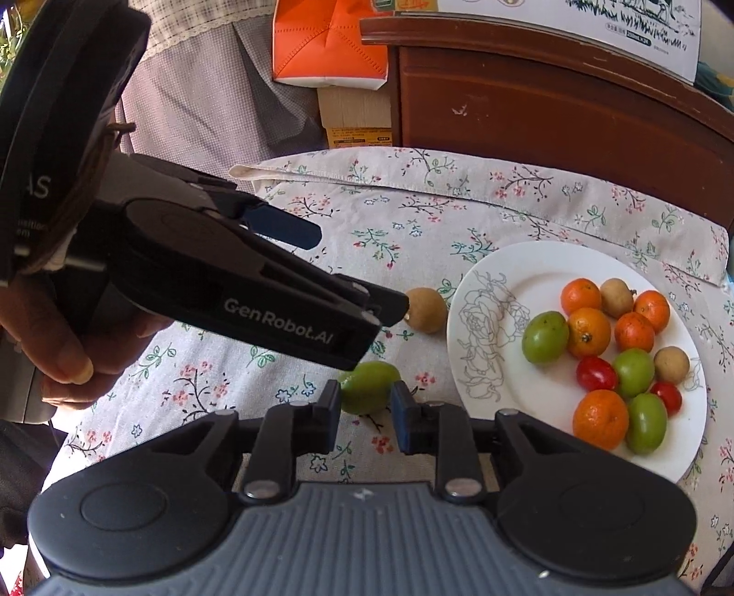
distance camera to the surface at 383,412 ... 18.3 cm
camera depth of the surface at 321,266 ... 26.6 cm
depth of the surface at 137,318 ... 11.6 cm
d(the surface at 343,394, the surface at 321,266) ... 14.6 cm
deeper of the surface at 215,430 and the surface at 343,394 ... the surface at 343,394
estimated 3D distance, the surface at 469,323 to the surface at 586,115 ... 24.7 cm
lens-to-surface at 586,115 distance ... 23.5 cm
